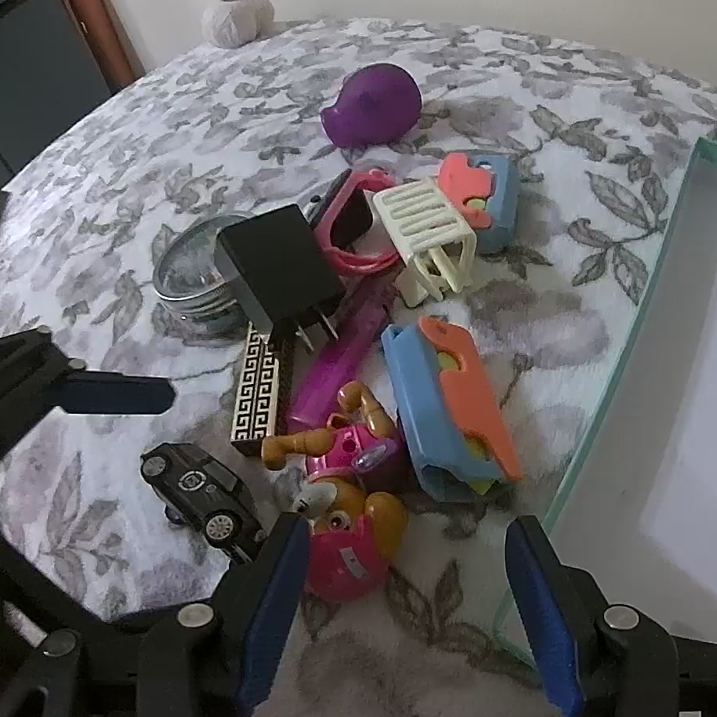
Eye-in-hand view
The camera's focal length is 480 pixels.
Counting pixel columns from the left edge, does the black toy car seen at [200, 492] come before the middle column? Yes.
Compared with the blue-and-orange toy seen at [450, 410], does the purple toy seen at [375, 104] have more room between it and the photo's bottom edge? Yes.
After a horizontal flip of the picture, would the black toy car seen at [200, 492] sit further to the right or left than the purple toy seen at [375, 104]? Right.
Sweeping upward from the bottom border of the picture, would the black charger seen at [281, 273] be reached before the blue-and-orange toy seen at [450, 410]? No.
